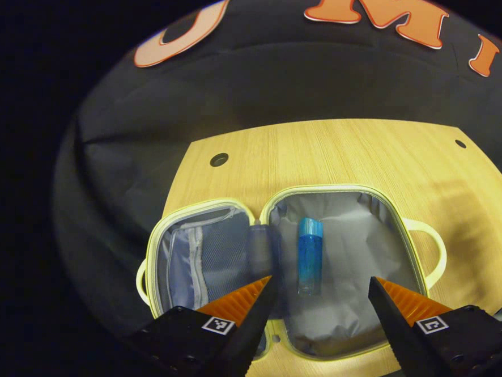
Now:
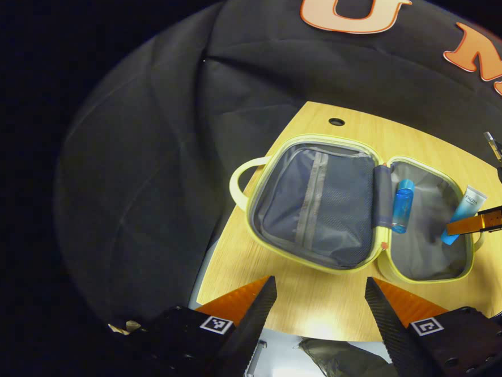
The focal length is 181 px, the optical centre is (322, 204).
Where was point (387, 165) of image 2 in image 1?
[262, 219]
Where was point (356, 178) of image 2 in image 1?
[235, 249]
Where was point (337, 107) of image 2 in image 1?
[223, 136]
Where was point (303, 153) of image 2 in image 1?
[179, 236]
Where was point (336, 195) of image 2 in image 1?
[220, 280]
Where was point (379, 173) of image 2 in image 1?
[252, 239]
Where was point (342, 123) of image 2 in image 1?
[226, 158]
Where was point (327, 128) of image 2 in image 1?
[208, 176]
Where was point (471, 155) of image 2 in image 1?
[405, 122]
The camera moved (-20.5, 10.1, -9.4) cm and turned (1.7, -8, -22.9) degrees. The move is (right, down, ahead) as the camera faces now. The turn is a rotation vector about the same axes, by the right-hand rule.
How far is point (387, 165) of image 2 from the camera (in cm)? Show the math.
Same point in image 1: (262, 219)
Lens distortion: too large to triangulate
Depth ≈ 37.7 cm
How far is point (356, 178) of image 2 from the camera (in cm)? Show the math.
Same point in image 1: (235, 249)
Lens distortion: too large to triangulate
Depth ≈ 37.9 cm
